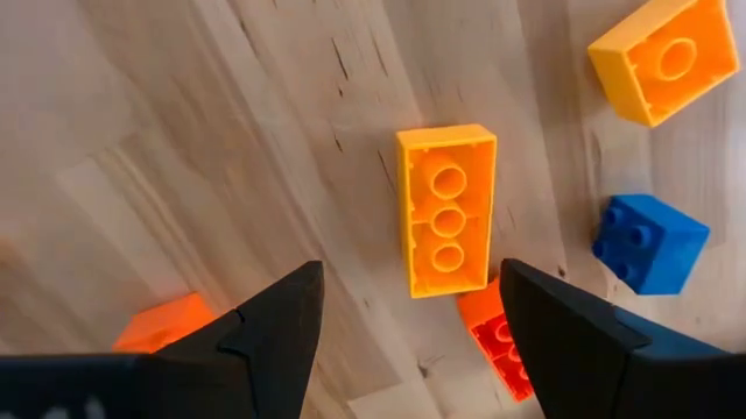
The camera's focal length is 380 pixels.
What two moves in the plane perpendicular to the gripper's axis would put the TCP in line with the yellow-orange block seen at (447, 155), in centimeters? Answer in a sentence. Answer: It's 1.4 cm right and 2.7 cm up.
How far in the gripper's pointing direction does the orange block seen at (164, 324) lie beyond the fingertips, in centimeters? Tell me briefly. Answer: Still 3.1 cm.
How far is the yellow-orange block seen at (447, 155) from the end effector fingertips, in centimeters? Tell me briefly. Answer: Looks like 4.8 cm.
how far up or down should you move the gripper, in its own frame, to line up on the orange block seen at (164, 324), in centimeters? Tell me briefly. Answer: Target offset 4.1 cm down.
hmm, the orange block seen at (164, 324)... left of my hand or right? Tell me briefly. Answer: My answer: left.
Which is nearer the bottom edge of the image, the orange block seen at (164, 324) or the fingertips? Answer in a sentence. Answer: The orange block seen at (164, 324) is closer to the bottom edge than the fingertips.
